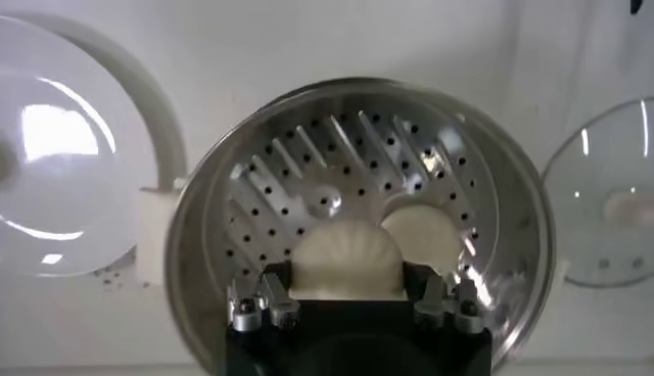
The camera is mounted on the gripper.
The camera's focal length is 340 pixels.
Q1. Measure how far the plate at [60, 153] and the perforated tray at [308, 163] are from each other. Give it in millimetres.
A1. Looks like 342 mm.

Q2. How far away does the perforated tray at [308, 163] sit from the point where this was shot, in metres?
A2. Roughly 0.296 m.

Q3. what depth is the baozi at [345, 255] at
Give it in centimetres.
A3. Depth: 22.6 cm.

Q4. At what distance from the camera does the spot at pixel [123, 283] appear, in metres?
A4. The camera is 0.484 m from the spot at pixel [123, 283].

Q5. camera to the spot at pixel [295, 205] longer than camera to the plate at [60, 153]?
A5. nope

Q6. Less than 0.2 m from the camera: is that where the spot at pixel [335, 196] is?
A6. nope

